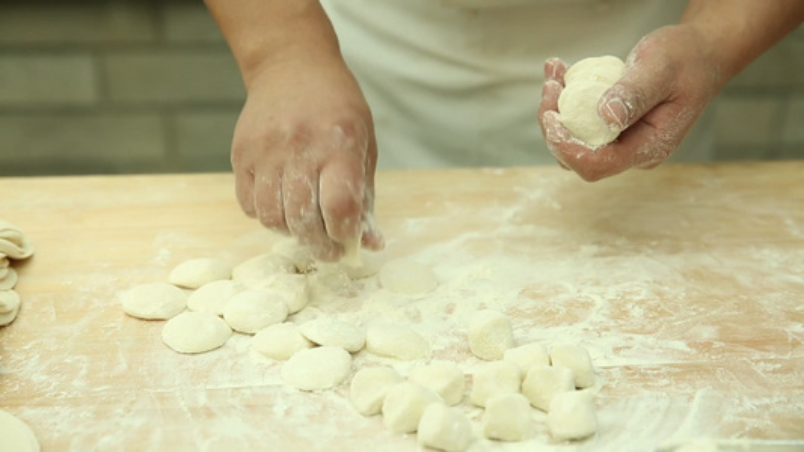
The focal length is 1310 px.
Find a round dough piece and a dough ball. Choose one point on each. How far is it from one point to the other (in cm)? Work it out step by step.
Round dough piece: at (195, 332), depth ~ 78.4 cm
Dough ball: at (317, 368), depth ~ 75.0 cm
Gap across the image ~ 7.7 cm
Depth gap = 78.4 - 75.0 = 3.4 cm
Straight-line distance = sqrt(gap across the image**2 + depth gap**2) = sqrt(7.7**2 + 3.4**2) = 8.4 cm
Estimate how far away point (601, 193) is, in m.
0.991
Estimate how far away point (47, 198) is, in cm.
97.5
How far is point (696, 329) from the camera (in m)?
0.797
